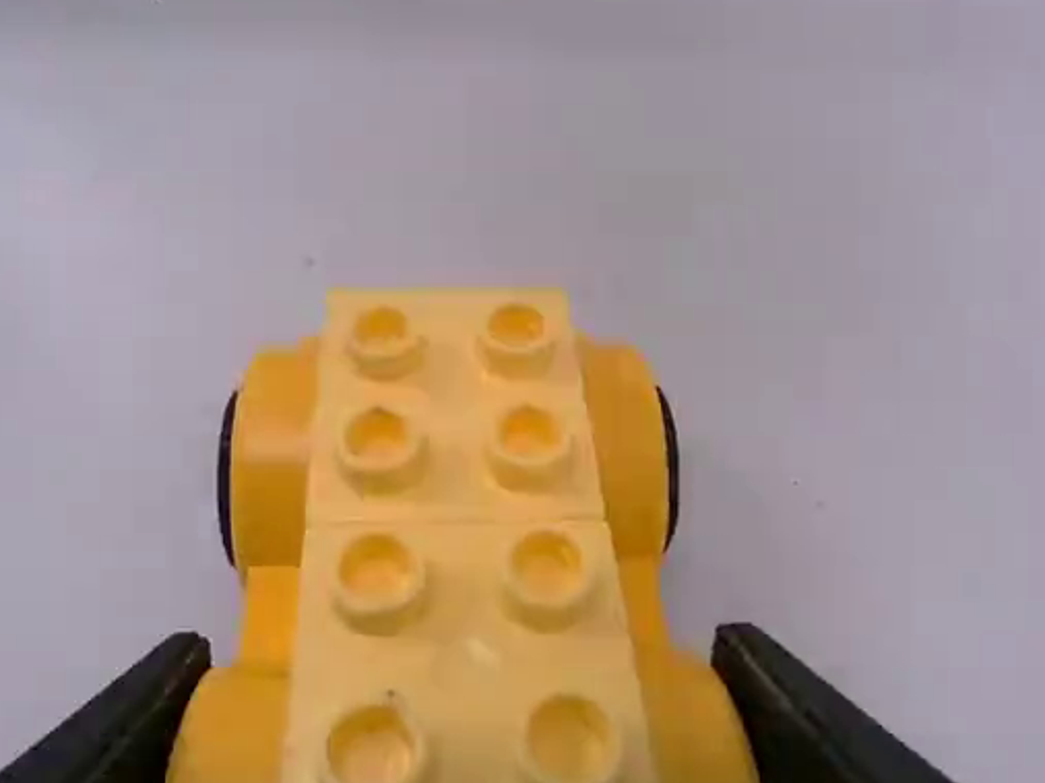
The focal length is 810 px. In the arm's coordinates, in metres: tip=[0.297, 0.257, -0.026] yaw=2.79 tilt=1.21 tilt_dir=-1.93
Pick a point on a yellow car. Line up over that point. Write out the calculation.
Yellow car: pixel (453, 515)
Where the gripper would land: (471, 676)
Error right in the picture ≈ -0.002 m
Error up in the picture ≈ 0.008 m
Picture right, in the arm's axes = (cos(yaw), sin(yaw)) = (cos(2.79), sin(2.79)) = (-0.939, 0.344)
Picture up, in the arm's axes = (-sin(yaw), cos(yaw)) = (-0.344, -0.939)
Move = error right * picture right + error up * picture up = -0.002 * (-0.939, 0.344) + 0.008 * (-0.344, -0.939) = (-0.001, -0.008) m
Goal = tip + move = (0.297, 0.257) + (-0.001, -0.008) = (0.296, 0.249) m
Distance to move = sqrt((-0.001)^2 + (-0.008)^2) = 0.008 m
Lined up to begin with (within 0.02 m)? 0.008 < 0.02, so yes
